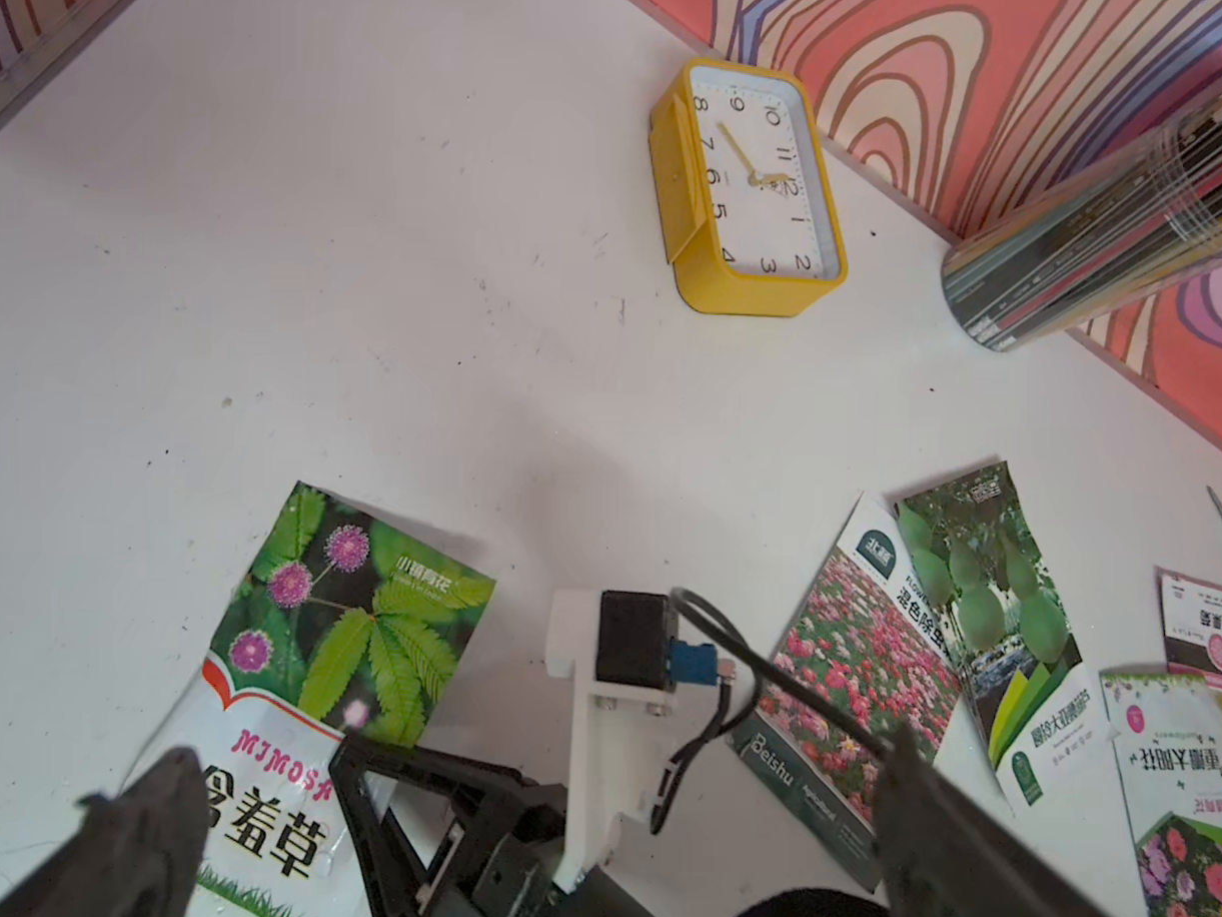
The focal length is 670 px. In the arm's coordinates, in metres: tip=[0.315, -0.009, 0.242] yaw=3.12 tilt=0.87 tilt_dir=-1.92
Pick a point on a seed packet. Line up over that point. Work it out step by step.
Seed packet: at (356, 609)
Spot straight below the gripper: (348, 701)
Error right in the picture ≈ 0.001 m
Error up in the picture ≈ 0.036 m
Picture right, in the arm's axes = (cos(yaw), sin(yaw)) = (cos(3.12), sin(3.12)) = (-1.000, 0.022)
Picture up, in the arm's axes = (-sin(yaw), cos(yaw)) = (-0.022, -1.000)
Move = error right * picture right + error up * picture up = 0.001 * (-1.000, 0.022) + 0.036 * (-0.022, -1.000) = (-0.002, -0.036) m
New position = tip + move = (0.315, -0.009) + (-0.002, -0.036) = (0.313, -0.045) m
Length of the move = sqrt((-0.002)^2 + (-0.036)^2) = 0.036 m
Lined up to begin with (within 0.02 m)? 0.036 >= 0.02, so no
